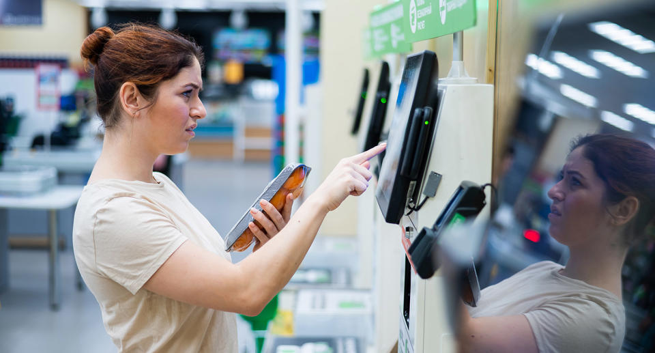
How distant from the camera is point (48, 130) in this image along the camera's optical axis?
23.6ft

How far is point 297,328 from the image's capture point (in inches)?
99.1

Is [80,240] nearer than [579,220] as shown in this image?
No

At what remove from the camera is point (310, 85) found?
761cm

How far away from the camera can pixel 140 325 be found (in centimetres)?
139

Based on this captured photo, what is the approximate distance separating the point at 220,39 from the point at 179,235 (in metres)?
17.0

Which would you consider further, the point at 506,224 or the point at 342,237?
the point at 342,237

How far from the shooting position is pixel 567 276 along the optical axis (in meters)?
1.05

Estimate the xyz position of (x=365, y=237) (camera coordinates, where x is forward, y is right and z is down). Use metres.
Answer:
(3.09, 0.19, 0.31)

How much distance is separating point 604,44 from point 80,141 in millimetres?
7492

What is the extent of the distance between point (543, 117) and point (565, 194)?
24 centimetres

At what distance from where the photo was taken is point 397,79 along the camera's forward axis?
2148 mm

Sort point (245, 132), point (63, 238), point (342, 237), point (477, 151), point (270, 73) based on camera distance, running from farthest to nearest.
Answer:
point (270, 73), point (245, 132), point (63, 238), point (342, 237), point (477, 151)

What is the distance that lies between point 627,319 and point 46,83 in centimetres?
673

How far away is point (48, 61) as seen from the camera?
10734 millimetres

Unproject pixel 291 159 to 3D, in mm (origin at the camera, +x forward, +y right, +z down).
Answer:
(4949, -289, -138)

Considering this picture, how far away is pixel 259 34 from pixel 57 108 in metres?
11.3

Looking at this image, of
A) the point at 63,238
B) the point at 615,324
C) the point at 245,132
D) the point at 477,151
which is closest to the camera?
the point at 615,324

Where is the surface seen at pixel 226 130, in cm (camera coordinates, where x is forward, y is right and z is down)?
(1532, -253, -114)

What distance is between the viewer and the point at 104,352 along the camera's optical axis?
13.2ft

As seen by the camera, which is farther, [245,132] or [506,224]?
[245,132]

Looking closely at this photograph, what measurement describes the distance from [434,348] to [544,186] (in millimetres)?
411

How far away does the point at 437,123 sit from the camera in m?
1.25
